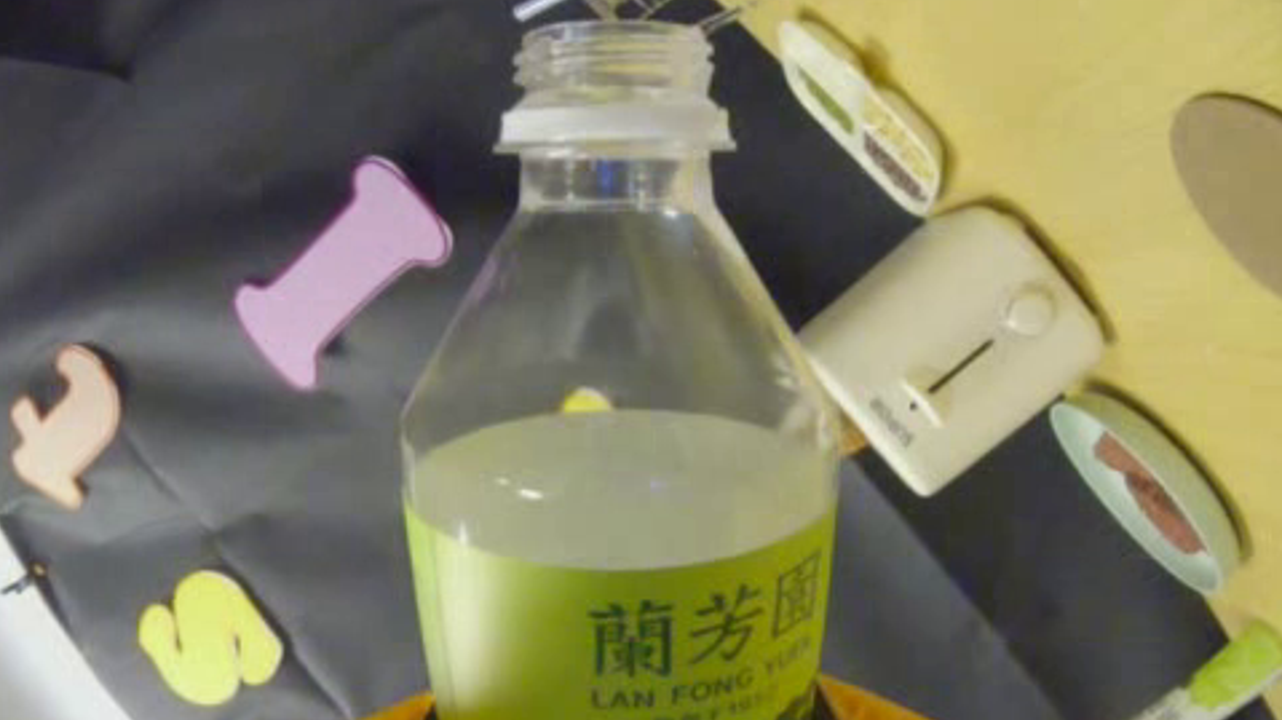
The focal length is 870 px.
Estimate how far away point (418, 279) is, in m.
0.907
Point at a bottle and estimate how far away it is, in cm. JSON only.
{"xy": [624, 437], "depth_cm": 9.6}
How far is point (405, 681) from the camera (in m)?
0.936
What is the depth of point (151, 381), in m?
0.992
